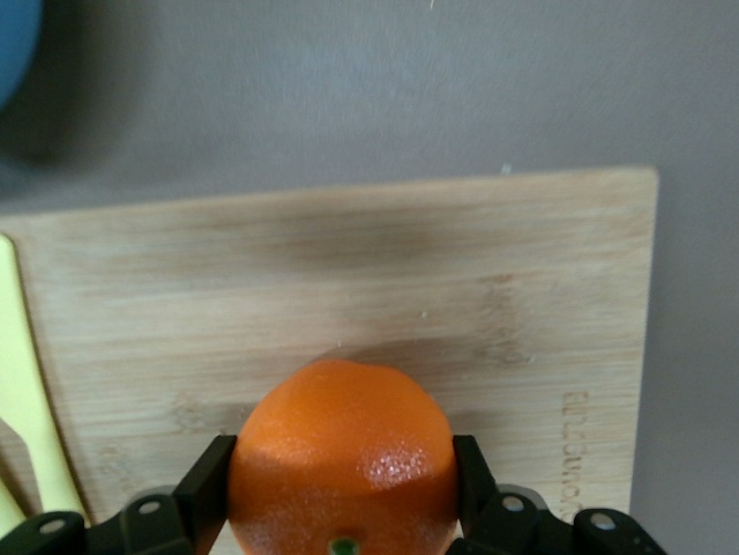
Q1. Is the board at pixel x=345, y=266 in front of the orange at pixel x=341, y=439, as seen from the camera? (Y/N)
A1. N

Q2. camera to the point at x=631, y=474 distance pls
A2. About 18.5 centimetres from the camera.

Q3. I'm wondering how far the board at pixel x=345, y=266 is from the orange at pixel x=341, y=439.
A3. Around 6.2 centimetres.

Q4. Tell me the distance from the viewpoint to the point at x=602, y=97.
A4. Maybe 15.9 centimetres.

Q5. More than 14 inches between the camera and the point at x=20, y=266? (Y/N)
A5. N

